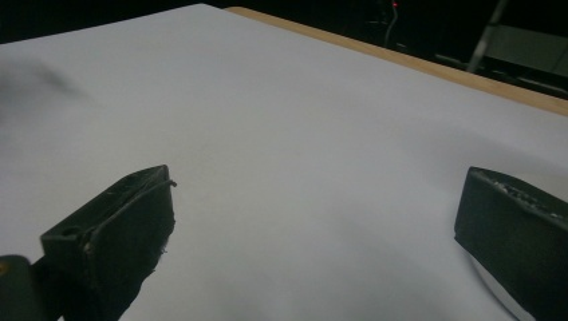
Roughly how far is the surface at x=383, y=175 from the surface at x=189, y=260 in the actual scene? Measure in cm. Digits only.
16.1
For this image, determine the depth of the surface at x=383, y=175. Measure in cm. Digits only.
24.0
depth of the surface at x=461, y=230
Measure in cm. Digits only.
8.5
Along the viewing direction, how far away is the surface at x=425, y=268? Measure in cm. Digits only.
18.0
78 centimeters: is the surface at x=371, y=24 farther than that from the camera?
yes
The surface at x=237, y=34 closer than 40 centimeters to the lens?
no
What is the distance between the camera and the surface at x=189, y=260? Measure in cm. Digits only.
18.0
